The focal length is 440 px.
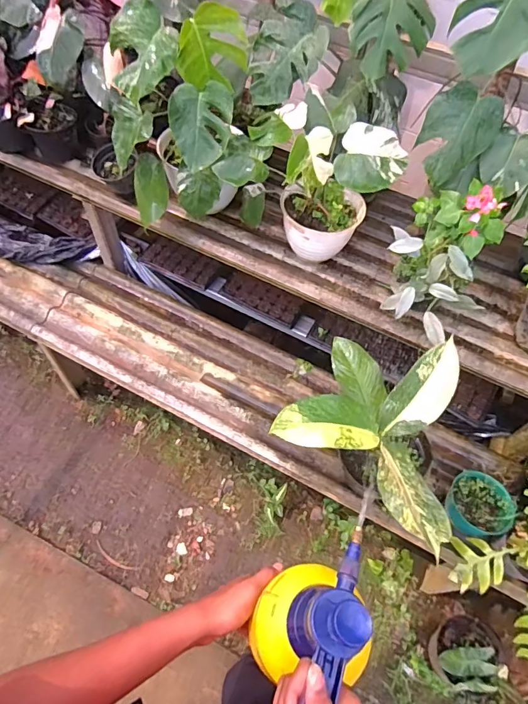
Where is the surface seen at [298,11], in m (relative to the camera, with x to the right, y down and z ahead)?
(0.077, -0.751, 0.961)

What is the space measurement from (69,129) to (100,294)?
50.3 centimetres

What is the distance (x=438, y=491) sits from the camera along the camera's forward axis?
117.7cm

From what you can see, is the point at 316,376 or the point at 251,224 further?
the point at 316,376

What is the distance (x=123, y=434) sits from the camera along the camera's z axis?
1667mm

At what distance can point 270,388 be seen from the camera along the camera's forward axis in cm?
132.3

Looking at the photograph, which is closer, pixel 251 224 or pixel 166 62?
pixel 166 62

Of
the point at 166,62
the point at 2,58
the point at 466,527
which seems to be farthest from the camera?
the point at 2,58

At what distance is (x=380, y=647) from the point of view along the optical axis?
4.490ft

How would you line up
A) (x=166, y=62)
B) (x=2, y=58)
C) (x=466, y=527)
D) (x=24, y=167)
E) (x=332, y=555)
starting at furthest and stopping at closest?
(x=332, y=555), (x=24, y=167), (x=2, y=58), (x=466, y=527), (x=166, y=62)

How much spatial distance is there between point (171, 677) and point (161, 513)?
0.47 m

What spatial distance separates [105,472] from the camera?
1.61 meters

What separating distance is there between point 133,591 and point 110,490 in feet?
1.14

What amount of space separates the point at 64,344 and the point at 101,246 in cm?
35.1

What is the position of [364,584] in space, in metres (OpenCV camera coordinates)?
(0.328, 0.763, 1.429)

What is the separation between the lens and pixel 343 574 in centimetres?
43.1

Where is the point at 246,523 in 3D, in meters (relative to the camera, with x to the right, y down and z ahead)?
(-0.061, 0.600, 1.527)

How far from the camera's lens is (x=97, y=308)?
144.4 centimetres

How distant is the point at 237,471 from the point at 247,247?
0.83m

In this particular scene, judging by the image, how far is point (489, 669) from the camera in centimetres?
114.2

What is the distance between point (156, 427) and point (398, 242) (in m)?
1.16

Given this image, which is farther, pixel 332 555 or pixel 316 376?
pixel 332 555

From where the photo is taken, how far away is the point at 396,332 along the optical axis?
1104 millimetres
